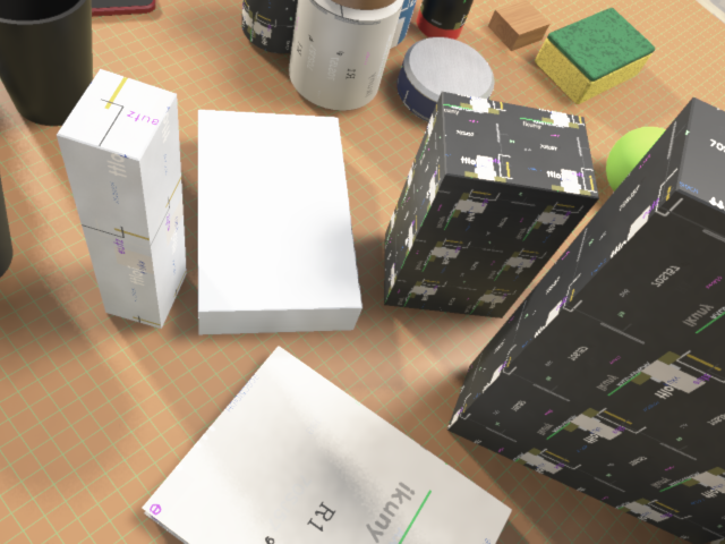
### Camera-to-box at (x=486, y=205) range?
Estimated at 402mm.

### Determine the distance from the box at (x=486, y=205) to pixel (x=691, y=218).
I'd say 167mm.

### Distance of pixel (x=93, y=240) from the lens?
392mm.

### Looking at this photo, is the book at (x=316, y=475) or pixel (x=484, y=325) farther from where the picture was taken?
Pixel (x=484, y=325), by depth.

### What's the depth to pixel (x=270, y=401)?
That's 444mm.

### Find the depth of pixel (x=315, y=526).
I'd say 411mm.

